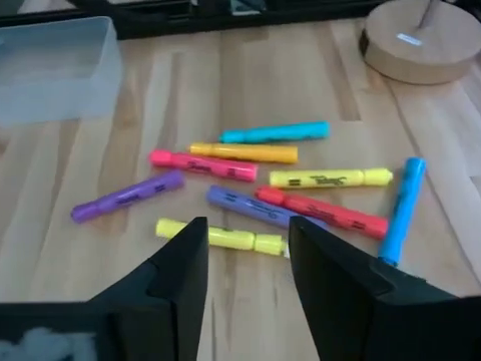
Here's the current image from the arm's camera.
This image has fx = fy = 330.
(1) If the pink marker @ (239, 170) and the red marker @ (342, 217) traded places, would the pink marker @ (239, 170) end up to the left or right of the red marker @ (342, 217)? Return JSON.
Solution: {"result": "right"}
(2) If I pad the canvas so the red marker @ (342, 217) ends up centred, which side needs the extra padding, left or right? Return JSON.
Solution: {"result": "right"}
